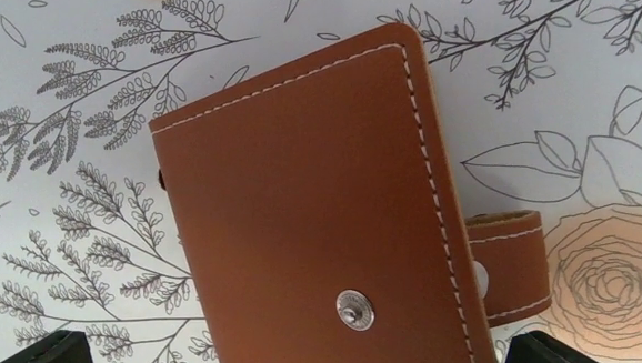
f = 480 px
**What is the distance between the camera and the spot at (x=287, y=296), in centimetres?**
The camera is 10.9 cm from the spot at (x=287, y=296).

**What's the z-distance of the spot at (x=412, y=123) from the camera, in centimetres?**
About 8.5 cm from the camera.

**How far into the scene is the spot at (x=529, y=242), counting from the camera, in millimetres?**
Maybe 102 mm.

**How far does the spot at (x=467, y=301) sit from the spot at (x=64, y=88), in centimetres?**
Close to 13.0 cm.

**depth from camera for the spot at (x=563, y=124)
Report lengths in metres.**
0.111 m, roughly.

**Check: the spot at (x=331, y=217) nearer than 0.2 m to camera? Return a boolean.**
True

